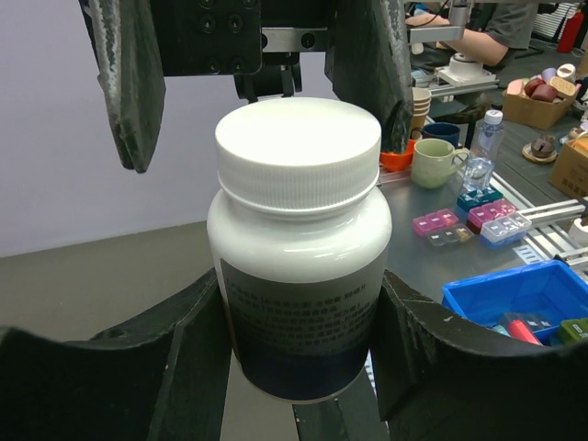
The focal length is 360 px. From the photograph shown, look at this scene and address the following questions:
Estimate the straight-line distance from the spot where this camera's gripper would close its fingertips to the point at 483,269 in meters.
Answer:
0.60

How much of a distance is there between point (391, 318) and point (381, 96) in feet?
0.20

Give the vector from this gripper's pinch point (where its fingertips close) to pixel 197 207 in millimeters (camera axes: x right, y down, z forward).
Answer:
(-248, -53, 724)

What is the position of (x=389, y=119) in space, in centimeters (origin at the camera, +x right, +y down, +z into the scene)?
(2.2, -2.5, 8.7)

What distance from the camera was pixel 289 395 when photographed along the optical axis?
0.366ft

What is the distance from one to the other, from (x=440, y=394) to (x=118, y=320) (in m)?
0.67

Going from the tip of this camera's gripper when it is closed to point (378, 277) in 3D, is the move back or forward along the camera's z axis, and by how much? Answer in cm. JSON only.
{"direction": "back", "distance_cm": 5.3}

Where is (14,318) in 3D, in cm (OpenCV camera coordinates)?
(-51.6, 17.6, 64.3)

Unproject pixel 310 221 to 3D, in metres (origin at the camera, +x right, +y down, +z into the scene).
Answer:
(0.002, 0.000, 0.079)

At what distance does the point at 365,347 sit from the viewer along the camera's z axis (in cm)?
11.3

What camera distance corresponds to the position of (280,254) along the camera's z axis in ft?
0.27

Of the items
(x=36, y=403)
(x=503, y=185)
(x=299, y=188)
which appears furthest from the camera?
(x=503, y=185)

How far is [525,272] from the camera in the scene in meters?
0.54

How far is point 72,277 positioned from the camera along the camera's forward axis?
71.2 centimetres

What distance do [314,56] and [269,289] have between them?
2.384 ft

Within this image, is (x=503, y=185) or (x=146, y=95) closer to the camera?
(x=146, y=95)

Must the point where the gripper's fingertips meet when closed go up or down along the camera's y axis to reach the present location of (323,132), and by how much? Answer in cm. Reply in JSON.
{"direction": "up", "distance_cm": 3.9}

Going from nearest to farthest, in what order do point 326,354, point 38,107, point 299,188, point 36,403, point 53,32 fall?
1. point 36,403
2. point 299,188
3. point 326,354
4. point 53,32
5. point 38,107

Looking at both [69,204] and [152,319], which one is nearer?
[152,319]

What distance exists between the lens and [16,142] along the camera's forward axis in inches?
27.13

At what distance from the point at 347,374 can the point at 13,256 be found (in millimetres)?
918

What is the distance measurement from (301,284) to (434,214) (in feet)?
2.34

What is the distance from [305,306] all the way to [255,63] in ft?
0.36

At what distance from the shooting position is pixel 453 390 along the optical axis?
0.202 feet

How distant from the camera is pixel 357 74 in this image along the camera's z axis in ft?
0.34

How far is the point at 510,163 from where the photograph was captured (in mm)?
2319

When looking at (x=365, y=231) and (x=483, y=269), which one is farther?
(x=483, y=269)
